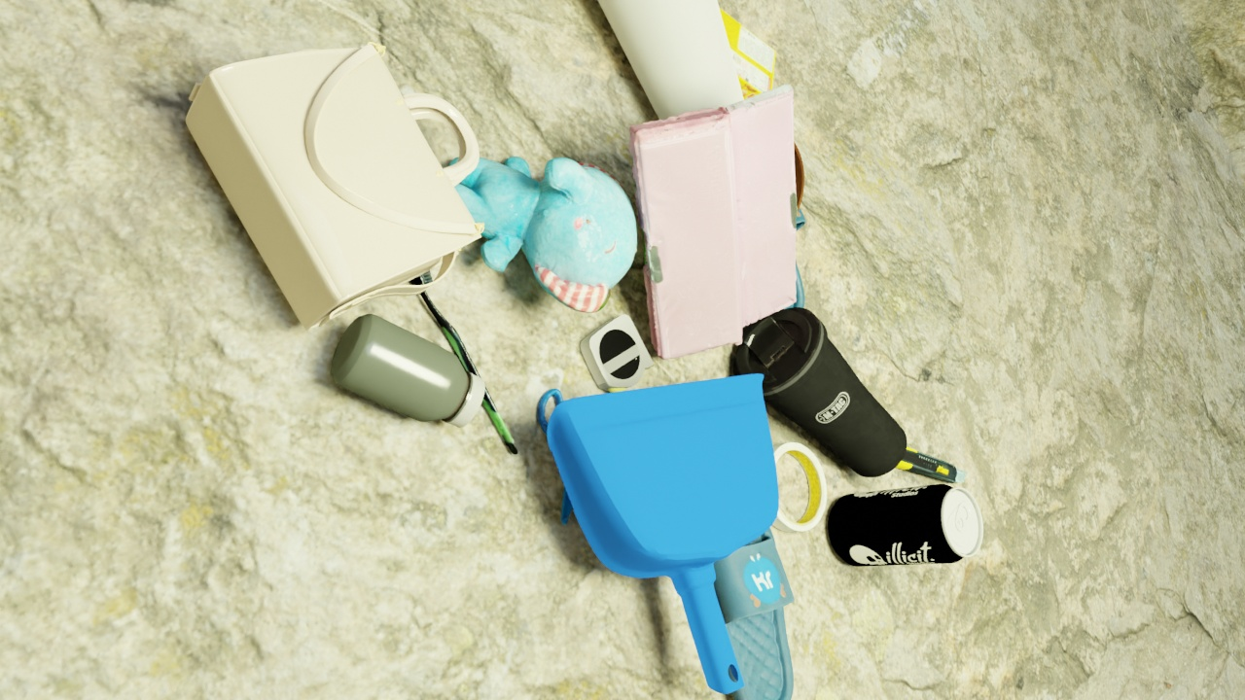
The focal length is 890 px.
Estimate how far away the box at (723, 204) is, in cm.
83.2
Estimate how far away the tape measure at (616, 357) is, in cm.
84.1
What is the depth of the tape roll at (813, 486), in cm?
95.0
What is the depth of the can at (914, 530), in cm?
94.9
